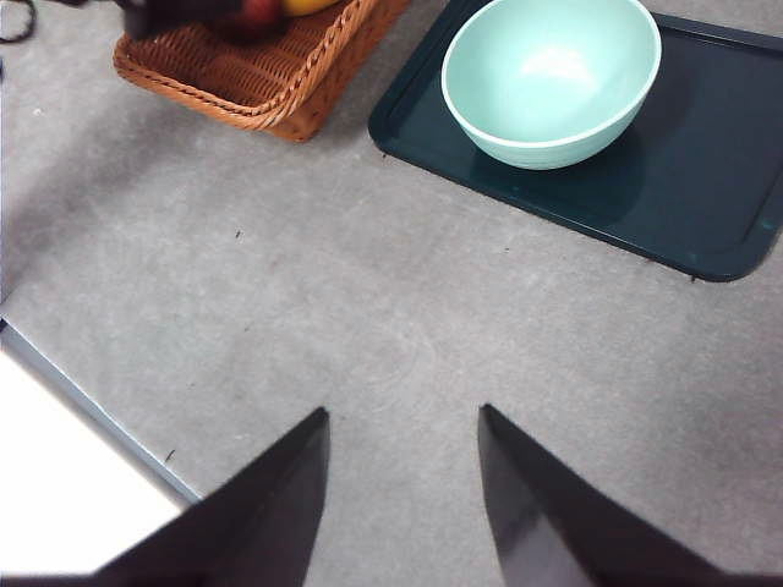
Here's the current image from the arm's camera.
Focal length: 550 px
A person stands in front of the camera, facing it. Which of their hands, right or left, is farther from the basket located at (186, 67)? left
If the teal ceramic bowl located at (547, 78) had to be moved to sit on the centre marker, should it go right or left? left
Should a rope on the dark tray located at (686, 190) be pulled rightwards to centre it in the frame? no
